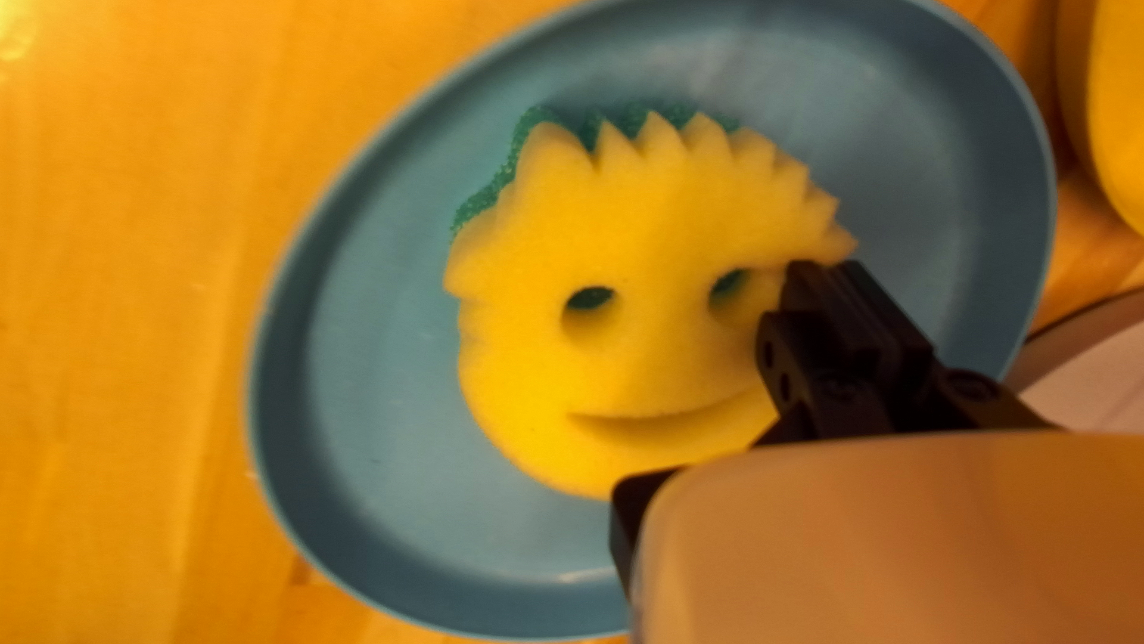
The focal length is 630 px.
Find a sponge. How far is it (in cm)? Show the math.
Position in the image: (650, 347)
Edge pixels: (545, 484), (710, 117)
Size in pixels = √((710 - 545)² + (484 - 117)²) = 402 px
True size ≈ 10.1 cm
Distance = focal length × true size / size in pixels = 630 × 10.1 / 402 = 15.8 cm
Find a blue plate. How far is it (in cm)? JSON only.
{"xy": [357, 406], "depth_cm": 19.4}
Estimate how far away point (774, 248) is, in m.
0.148
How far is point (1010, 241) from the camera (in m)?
0.204
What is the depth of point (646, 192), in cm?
13.5
